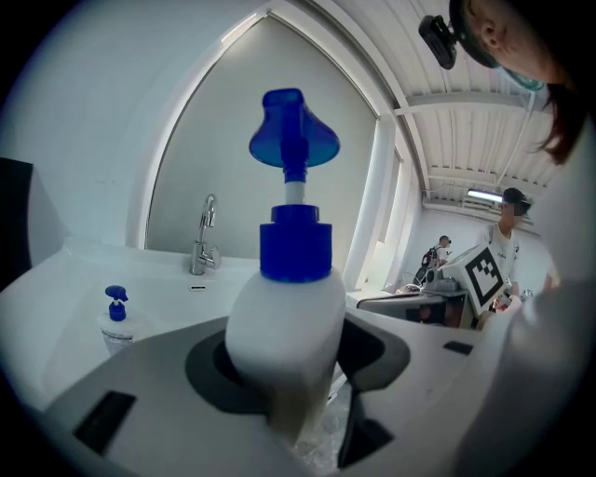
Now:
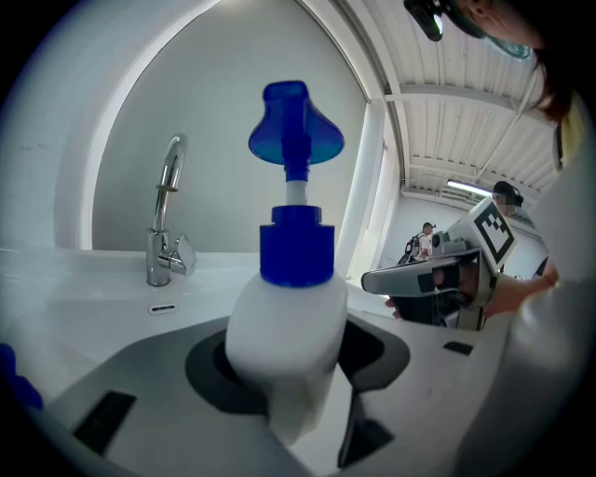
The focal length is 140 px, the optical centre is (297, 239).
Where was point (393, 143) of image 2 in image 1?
[408, 155]
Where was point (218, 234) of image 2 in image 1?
[238, 244]
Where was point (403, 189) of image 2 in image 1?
[425, 201]
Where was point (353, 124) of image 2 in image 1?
[363, 140]
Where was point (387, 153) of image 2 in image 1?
[403, 165]
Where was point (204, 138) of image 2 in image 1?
[228, 175]
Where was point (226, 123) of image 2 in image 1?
[244, 162]
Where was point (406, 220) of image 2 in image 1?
[427, 232]
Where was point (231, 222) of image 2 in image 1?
[248, 235]
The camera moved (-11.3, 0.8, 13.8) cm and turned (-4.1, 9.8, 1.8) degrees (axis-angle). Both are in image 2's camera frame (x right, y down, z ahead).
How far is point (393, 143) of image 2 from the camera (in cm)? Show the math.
In image 1: (408, 155)
Lens distortion: too large to triangulate
Depth ~ 175.9 cm
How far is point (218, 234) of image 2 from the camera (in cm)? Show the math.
In image 1: (238, 244)
Lens distortion: too large to triangulate
Depth ~ 47.3 cm
